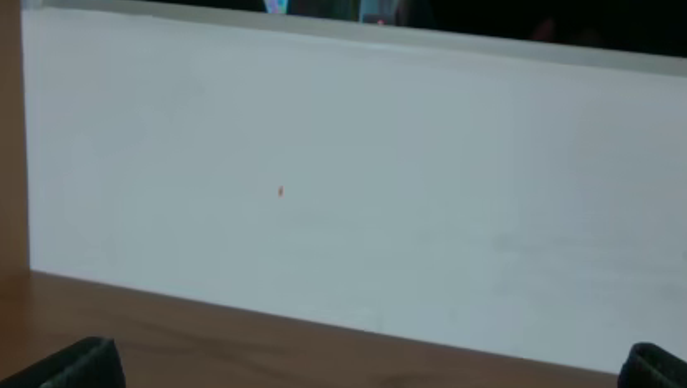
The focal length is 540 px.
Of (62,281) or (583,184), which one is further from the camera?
(62,281)

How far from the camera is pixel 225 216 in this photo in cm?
69.6

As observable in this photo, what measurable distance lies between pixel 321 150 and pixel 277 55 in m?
0.12

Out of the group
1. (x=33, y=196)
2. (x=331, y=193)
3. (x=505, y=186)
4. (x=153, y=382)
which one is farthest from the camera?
(x=33, y=196)

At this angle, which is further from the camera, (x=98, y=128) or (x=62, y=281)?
(x=62, y=281)

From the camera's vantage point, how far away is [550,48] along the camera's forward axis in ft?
1.91

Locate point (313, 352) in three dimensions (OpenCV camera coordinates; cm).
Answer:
(-3.4, 18.6, 64.0)

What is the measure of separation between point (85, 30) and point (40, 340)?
0.37 metres

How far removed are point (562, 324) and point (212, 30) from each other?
548mm

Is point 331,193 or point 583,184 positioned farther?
point 331,193

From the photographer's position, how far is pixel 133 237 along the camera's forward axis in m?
0.73

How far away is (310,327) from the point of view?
0.69 meters

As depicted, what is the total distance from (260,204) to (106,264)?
0.25m

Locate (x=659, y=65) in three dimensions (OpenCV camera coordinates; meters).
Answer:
(0.341, -0.138, 0.557)

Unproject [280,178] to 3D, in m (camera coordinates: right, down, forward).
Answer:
(-0.077, -0.020, 0.669)

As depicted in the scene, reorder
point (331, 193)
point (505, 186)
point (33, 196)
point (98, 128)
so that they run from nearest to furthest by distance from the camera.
point (505, 186) < point (331, 193) < point (98, 128) < point (33, 196)

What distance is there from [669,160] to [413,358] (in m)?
0.37

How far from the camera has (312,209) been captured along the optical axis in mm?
671

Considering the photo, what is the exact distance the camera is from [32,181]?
2.438ft

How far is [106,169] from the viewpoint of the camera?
2.346ft

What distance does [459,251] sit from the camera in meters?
0.65

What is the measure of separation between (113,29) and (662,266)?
0.71 meters

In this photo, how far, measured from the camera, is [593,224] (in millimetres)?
606
